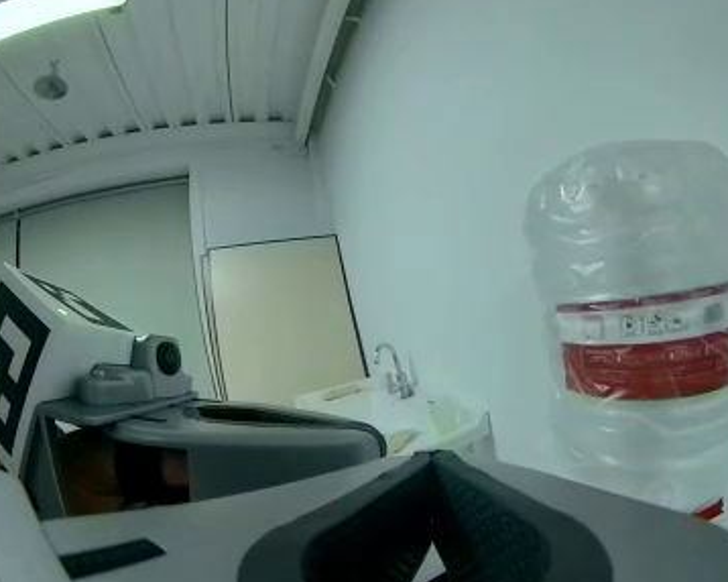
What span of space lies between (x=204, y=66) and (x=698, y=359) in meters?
2.600

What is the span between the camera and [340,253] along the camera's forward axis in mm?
2191

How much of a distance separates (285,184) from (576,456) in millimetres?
2634

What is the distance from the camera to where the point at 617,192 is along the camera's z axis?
21.9 centimetres

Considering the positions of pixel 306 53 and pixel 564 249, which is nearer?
pixel 564 249

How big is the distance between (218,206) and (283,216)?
519 millimetres

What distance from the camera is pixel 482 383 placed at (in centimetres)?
82.8

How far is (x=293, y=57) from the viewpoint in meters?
1.829

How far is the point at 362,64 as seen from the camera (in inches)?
56.17

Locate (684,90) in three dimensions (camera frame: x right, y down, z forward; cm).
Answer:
(44.5, -30.7, 24.9)

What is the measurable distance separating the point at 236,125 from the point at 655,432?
9.886ft

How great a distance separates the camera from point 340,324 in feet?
6.707

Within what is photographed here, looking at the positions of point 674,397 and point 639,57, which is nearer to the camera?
point 674,397

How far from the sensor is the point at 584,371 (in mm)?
257

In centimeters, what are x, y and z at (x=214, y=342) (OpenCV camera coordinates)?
(-92.0, 30.8, 184.4)

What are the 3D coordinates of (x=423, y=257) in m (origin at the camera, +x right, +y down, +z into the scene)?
(0.212, -0.121, 1.080)

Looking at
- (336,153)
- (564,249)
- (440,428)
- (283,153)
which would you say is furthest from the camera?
(283,153)

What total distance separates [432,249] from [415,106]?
0.526 meters

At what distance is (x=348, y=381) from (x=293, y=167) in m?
1.793

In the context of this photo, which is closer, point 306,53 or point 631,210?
point 631,210

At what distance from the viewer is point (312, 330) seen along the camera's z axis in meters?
1.988

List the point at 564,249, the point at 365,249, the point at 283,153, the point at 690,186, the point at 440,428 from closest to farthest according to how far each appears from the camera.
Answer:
the point at 690,186, the point at 564,249, the point at 440,428, the point at 365,249, the point at 283,153

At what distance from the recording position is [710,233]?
164mm
